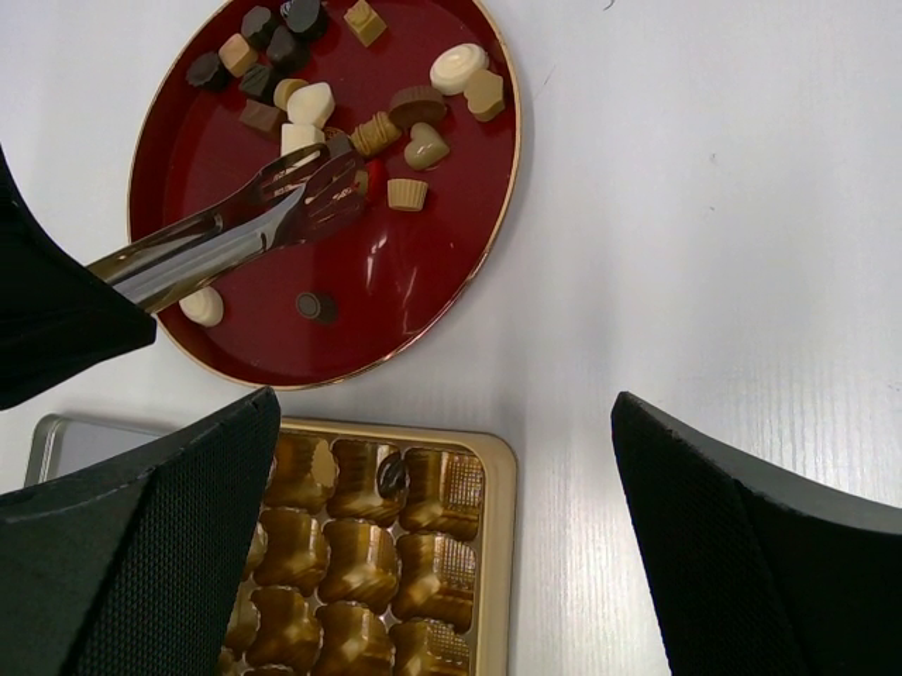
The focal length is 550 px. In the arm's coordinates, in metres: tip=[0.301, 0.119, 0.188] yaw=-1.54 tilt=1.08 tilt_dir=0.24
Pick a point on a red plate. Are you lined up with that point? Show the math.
Red plate: pixel (396, 268)
Going straight down, the gripper lands at: (559, 419)
Gap right in the image ≈ -0.099 m
Gap up in the image ≈ 0.096 m
Image right, in the arm's axes = (cos(yaw), sin(yaw)) = (cos(-1.54), sin(-1.54)) = (0.031, -1.000)
Image up, in the arm's axes = (-sin(yaw), cos(yaw)) = (1.000, 0.031)
Move = gap right · image right + gap up · image up = -0.099 · (0.031, -1.000) + 0.096 · (1.000, 0.031) = (0.093, 0.102) m
Target = tip + move = (0.301, 0.119) + (0.093, 0.102) = (0.394, 0.221) m
Distance to move = √(0.093² + 0.102²) = 0.138 m
Lined up (within 0.02 m)? 0.138 ≥ 0.02, so no
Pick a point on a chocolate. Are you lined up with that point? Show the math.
Chocolate: pixel (289, 55)
Going straight down, the gripper lands at: (559, 419)
Gap right in the image ≈ -0.178 m
Gap up in the image ≈ 0.256 m
Image right, in the arm's axes = (cos(yaw), sin(yaw)) = (cos(-1.54), sin(-1.54)) = (0.031, -1.000)
Image up, in the arm's axes = (-sin(yaw), cos(yaw)) = (1.000, 0.031)
Move = gap right · image right + gap up · image up = -0.178 · (0.031, -1.000) + 0.256 · (1.000, 0.031) = (0.250, 0.186) m
Target = tip + move = (0.301, 0.119) + (0.250, 0.186) = (0.551, 0.305) m
Distance to move = √(0.250² + 0.186²) = 0.312 m
Lined up (within 0.02 m)? 0.312 ≥ 0.02, so no
